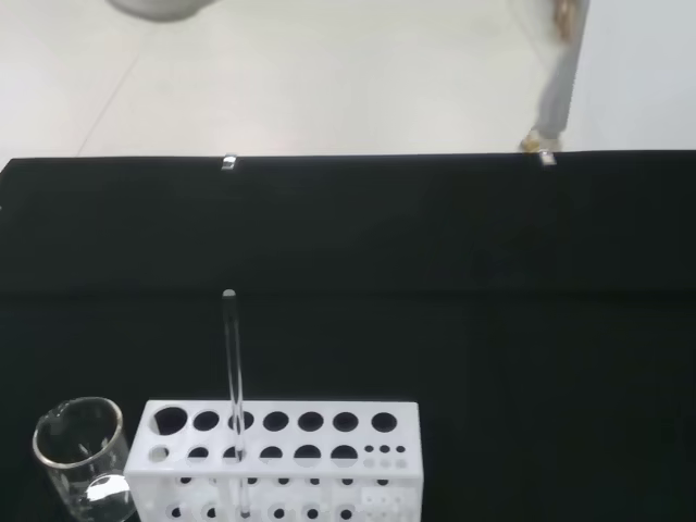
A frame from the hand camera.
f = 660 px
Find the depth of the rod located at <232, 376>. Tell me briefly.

The distance from the camera to the rod located at <232, 376> is 18.8 inches.

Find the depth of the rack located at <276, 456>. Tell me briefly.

The distance from the camera to the rack located at <276, 456> is 20.8 inches.

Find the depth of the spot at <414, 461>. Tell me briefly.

The distance from the camera to the spot at <414, 461> is 20.1 inches.

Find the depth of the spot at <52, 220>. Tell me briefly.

The distance from the camera to the spot at <52, 220> is 36.5 inches.

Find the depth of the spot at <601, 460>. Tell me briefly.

The distance from the camera to the spot at <601, 460> is 24.3 inches.

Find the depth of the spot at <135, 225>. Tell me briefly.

The distance from the camera to the spot at <135, 225> is 36.1 inches.

